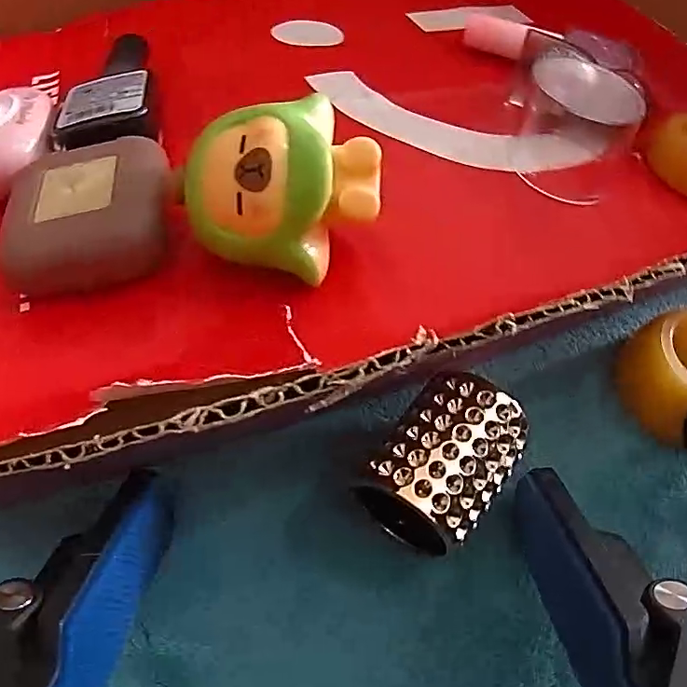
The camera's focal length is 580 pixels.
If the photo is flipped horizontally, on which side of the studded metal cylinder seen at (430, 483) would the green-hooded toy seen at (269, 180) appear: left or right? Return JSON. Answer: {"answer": "right"}
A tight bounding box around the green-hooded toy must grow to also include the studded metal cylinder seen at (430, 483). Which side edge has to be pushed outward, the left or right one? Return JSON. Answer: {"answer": "right"}
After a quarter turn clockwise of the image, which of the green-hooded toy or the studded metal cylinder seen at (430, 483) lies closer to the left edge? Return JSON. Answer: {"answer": "the studded metal cylinder"}
